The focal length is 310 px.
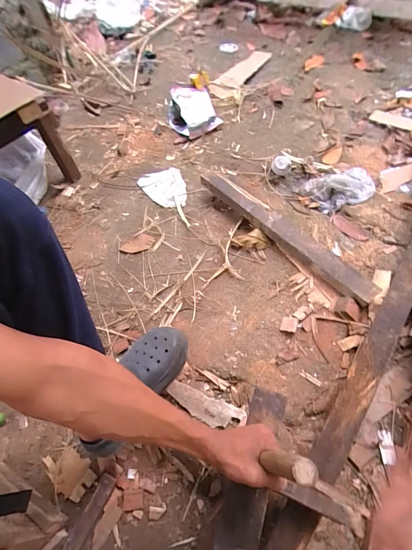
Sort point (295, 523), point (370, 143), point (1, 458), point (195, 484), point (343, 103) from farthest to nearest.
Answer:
point (343, 103) → point (370, 143) → point (1, 458) → point (195, 484) → point (295, 523)

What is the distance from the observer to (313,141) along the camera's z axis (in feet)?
3.999

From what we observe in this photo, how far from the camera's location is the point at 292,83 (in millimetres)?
1460

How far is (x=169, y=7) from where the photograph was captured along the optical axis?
2077 millimetres

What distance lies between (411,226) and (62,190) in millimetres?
1180

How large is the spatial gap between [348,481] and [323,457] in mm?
108

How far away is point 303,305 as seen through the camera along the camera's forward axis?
819mm

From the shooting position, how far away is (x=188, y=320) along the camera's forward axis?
2.710ft

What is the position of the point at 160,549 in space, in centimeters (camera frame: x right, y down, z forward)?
(-8.6, 52.0, 58.1)

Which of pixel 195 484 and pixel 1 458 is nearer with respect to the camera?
pixel 195 484

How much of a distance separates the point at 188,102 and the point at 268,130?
1.157 feet

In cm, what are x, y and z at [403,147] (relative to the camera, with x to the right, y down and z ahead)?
(73.7, -47.6, 114.1)

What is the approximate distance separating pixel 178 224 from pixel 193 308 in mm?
319

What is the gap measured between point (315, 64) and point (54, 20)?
1.283 metres

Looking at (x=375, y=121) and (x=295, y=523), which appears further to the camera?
(x=375, y=121)

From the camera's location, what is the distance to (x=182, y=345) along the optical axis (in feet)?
2.109

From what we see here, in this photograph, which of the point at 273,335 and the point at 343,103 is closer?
the point at 273,335

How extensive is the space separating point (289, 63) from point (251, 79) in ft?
0.961

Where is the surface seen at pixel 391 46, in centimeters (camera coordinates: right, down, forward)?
(101.4, -124.8, 167.5)

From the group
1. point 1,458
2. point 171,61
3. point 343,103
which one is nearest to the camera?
point 1,458

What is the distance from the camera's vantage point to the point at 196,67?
1754 millimetres

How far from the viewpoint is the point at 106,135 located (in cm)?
133.3

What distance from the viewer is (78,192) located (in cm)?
113.3
